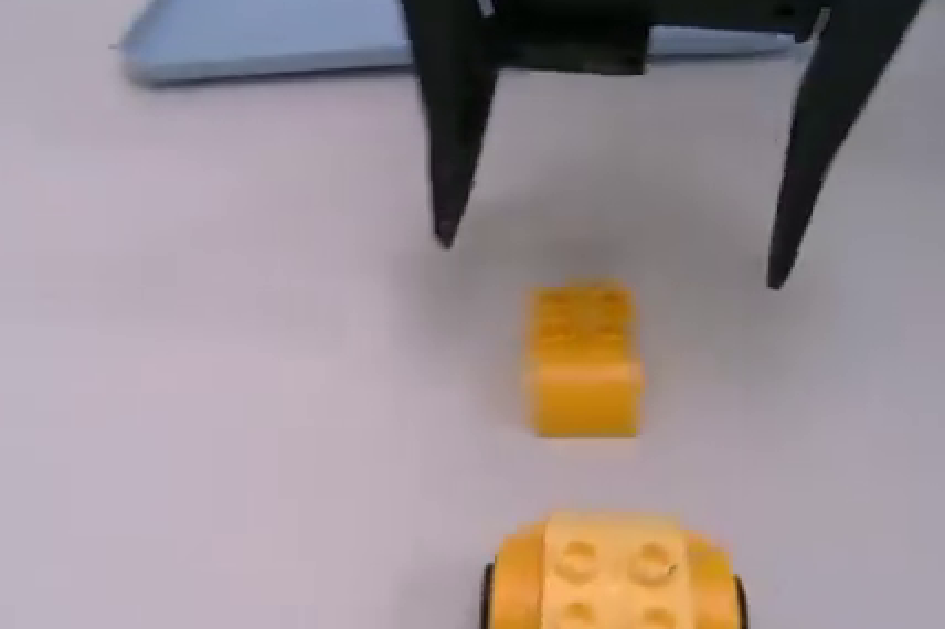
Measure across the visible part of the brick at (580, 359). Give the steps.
Actual size ≈ 3.4 cm
Edges: (524, 359), (639, 359)
Apparent size = 639 - 524 = 115 px
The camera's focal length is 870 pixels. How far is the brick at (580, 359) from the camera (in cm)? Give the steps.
Distance = focal length * actual size / apparent size = 870 * 3.4 / 115 = 25.7 cm
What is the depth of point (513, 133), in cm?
40.2
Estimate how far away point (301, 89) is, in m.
0.451
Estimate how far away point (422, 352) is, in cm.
30.1
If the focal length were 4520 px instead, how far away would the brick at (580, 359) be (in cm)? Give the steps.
Distance = focal length * actual size / apparent size = 4520 * 3.4 / 115 = 133.6 cm
